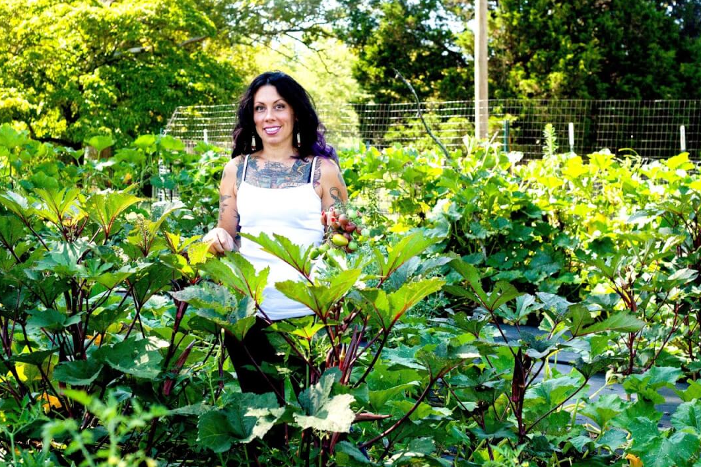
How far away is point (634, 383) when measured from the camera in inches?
65.5

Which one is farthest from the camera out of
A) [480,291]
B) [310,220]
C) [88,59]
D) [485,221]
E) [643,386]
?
[88,59]

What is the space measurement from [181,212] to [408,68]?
20.4 m

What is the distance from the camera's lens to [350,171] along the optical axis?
4614 millimetres

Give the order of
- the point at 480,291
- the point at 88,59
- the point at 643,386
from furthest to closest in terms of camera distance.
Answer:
the point at 88,59 > the point at 643,386 > the point at 480,291

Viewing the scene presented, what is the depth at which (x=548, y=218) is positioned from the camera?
157 inches

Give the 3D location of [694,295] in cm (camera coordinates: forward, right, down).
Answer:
(269, 119, 21)

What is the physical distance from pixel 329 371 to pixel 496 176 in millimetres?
2740

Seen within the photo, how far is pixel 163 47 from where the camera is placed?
20.0 meters

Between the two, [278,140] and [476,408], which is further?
[278,140]

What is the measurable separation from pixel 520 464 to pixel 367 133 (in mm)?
14216

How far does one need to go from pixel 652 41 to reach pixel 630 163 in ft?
60.0

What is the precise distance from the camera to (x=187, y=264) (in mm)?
1490

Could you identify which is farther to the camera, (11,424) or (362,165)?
(362,165)

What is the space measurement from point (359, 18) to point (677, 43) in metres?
9.31

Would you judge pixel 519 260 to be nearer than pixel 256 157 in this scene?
No

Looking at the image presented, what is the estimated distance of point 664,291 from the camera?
2.50 m

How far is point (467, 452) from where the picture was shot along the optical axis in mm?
1906

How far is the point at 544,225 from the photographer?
3.82 m

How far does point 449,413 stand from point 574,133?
17.5 m

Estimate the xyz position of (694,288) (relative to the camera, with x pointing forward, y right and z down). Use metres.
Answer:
(2.54, 1.12, 0.18)

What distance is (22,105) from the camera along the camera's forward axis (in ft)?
59.0

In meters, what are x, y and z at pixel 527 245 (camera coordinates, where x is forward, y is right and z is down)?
(3.90, 0.89, 0.06)
